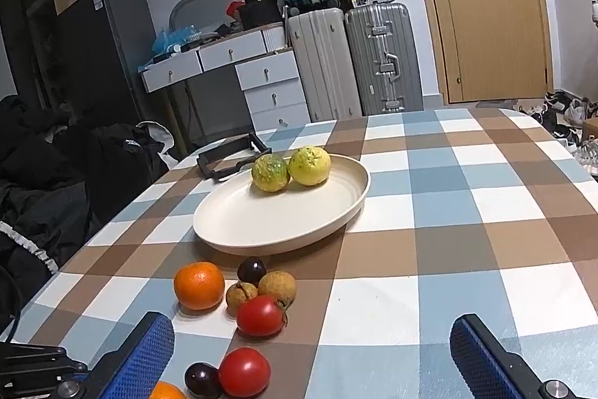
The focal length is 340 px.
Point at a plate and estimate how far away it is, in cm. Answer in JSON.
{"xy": [240, 220], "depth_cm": 37.2}
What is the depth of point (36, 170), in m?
0.59
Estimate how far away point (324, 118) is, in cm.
185.0
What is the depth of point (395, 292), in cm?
23.3
